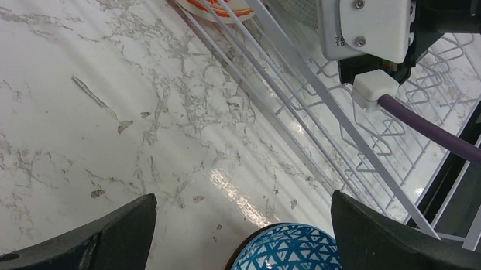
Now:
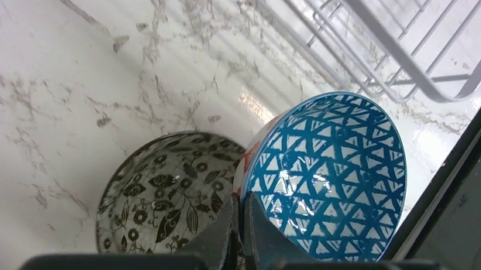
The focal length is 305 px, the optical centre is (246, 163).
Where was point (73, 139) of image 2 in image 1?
[65, 208]
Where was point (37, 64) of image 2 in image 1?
[46, 137]
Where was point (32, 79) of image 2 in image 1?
[38, 149]
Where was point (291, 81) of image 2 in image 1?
[267, 170]
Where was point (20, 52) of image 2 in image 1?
[33, 125]
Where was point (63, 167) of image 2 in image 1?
[49, 234]
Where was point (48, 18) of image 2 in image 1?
[64, 100]
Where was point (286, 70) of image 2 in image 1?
[264, 160]
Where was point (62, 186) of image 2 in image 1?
hidden
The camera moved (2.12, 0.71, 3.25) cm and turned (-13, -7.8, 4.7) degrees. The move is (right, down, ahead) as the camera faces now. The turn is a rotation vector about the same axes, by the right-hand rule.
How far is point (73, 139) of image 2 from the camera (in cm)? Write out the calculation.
Match in image 1: (65, 208)
Lens distortion: small
Without the rotation = (65, 208) rotated by (13, 7.8, -4.7) degrees = (120, 150)
Parallax in x = 120 − 73 = 47 px
Pixels from centre = 120 − 246 = -126 px
Depth = (focal length × move right − pixels from centre × move ahead) / parallax = (305 × 2.12 − (-126) × 3.25) / 47 = (646.6 − (-409.5)) / 47 = 1056.1 / 47 = 22.5 cm
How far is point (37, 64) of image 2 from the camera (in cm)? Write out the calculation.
Match in image 1: (46, 137)
Lens distortion: small
Without the rotation = (46, 137) rotated by (13, 7.8, -4.7) degrees = (91, 84)
Parallax in x = 91 − 37 = 54 px
Pixels from centre = 91 − 246 = -155 px
Depth = (focal length × move right − pixels from centre × move ahead) / parallax = (305 × 2.12 − (-155) × 3.25) / 54 = (646.6 − (-503.75)) / 54 = 1150.35 / 54 = 21.3 cm
